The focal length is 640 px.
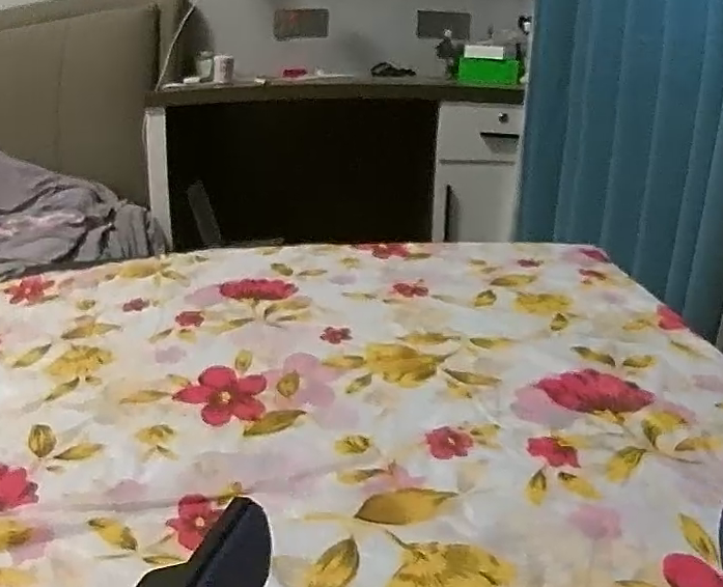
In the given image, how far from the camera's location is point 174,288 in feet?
2.149

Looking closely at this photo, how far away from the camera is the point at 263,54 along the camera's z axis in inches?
77.44

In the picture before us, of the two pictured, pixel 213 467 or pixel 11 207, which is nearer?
pixel 213 467

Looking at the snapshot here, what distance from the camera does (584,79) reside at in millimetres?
1124

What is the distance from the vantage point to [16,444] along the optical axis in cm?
39.0

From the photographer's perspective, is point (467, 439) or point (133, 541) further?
point (467, 439)

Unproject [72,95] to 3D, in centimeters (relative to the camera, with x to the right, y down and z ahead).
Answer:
(-87.7, -58.0, 167.0)

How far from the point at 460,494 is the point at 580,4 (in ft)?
3.702

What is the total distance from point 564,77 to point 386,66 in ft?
2.935

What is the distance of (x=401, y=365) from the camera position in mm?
493

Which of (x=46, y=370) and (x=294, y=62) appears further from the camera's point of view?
(x=294, y=62)

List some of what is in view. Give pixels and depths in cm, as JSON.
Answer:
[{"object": "floral sheet", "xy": [400, 424], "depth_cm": 41.6}]

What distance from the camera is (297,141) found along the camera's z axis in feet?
5.650

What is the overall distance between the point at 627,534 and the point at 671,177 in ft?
2.219

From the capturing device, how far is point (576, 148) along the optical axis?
3.920 ft

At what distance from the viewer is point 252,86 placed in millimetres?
1472

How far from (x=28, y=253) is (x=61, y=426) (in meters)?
0.992

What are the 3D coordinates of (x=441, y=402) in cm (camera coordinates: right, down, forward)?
(5.6, 7.7, 43.9)
